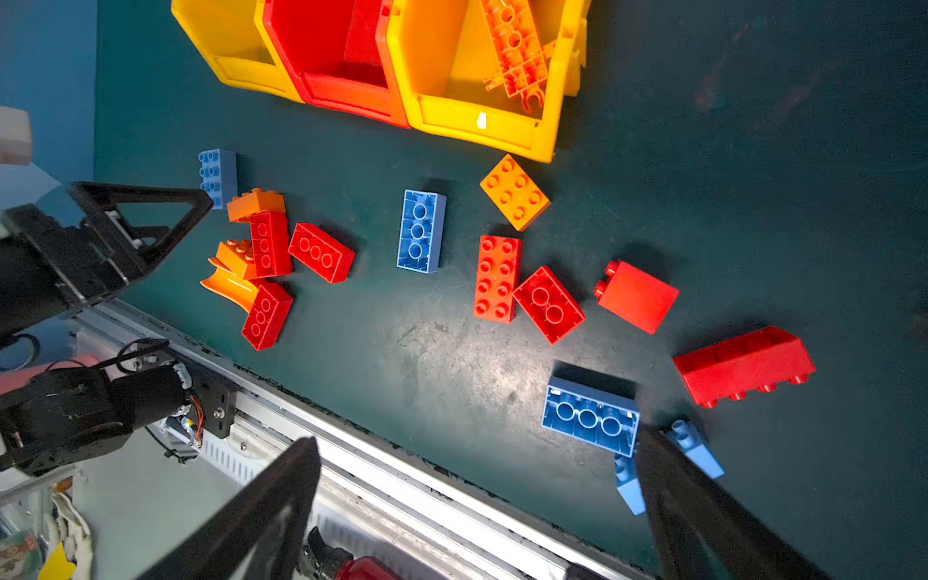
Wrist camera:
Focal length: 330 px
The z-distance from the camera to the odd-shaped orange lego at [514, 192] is 9.9 in.
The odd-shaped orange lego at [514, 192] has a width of 1.2 in.
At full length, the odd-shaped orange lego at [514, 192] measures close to 1.9 in.
